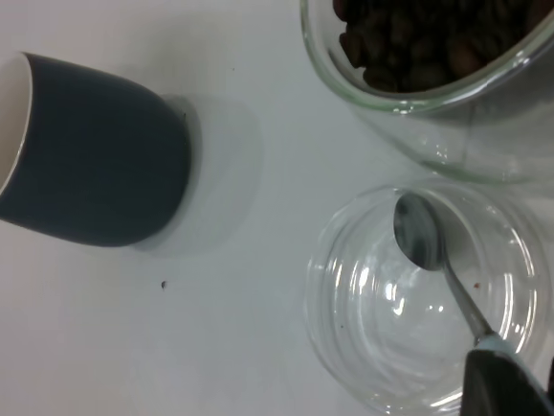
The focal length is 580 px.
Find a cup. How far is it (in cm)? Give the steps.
Pixel: (94, 150)
Edges: (63, 238), (106, 72)
Apparent span = sqrt((106 - 63)**2 + (238 - 72)**2) = 171 px
Real span ~ 8.9 cm
Distance from the camera = focal length * real span / apparent span = 580 * 8.9 / 171 = 30.2 cm
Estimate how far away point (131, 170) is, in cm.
29.5
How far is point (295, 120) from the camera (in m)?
0.273
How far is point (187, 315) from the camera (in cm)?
30.6
